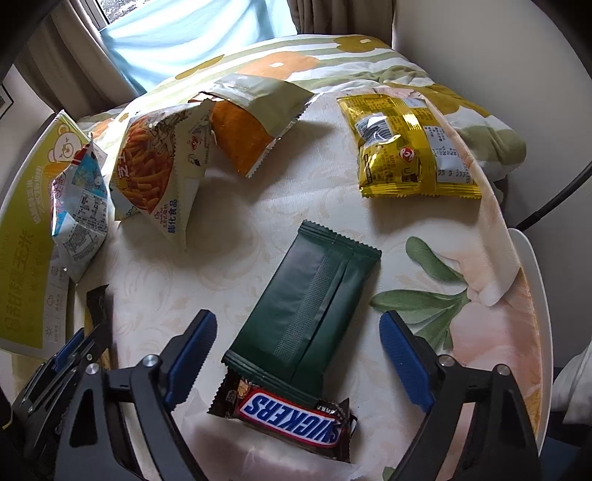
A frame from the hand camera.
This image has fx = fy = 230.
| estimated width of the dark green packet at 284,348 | 0.04 meters |
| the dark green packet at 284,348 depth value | 0.10 meters |
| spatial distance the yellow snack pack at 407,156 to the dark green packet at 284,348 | 0.12 meters |
